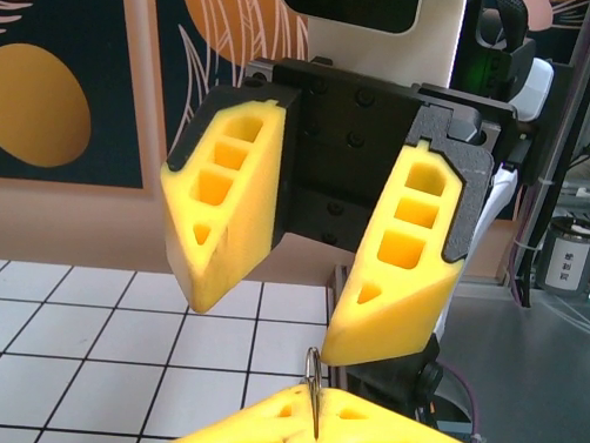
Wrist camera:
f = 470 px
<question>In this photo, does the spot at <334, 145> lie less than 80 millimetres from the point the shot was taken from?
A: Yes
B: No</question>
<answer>B</answer>
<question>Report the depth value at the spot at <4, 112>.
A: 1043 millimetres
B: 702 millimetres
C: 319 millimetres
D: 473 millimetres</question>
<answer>B</answer>
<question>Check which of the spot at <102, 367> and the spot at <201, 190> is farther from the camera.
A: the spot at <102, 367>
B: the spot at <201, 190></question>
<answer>A</answer>
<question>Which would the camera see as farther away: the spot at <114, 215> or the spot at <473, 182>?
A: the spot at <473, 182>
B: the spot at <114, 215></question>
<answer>B</answer>
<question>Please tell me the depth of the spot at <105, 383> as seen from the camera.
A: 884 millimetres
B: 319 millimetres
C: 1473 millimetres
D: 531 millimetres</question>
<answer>D</answer>
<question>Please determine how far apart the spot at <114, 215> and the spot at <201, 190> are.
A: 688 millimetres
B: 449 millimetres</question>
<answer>A</answer>
